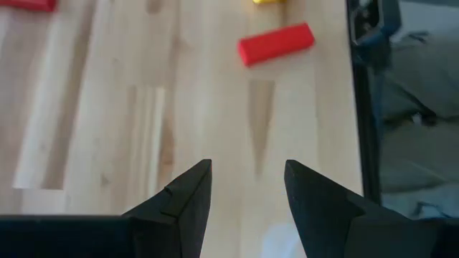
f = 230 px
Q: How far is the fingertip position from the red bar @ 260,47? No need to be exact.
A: 8 inches
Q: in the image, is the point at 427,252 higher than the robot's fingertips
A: no
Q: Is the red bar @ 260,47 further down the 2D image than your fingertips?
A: no
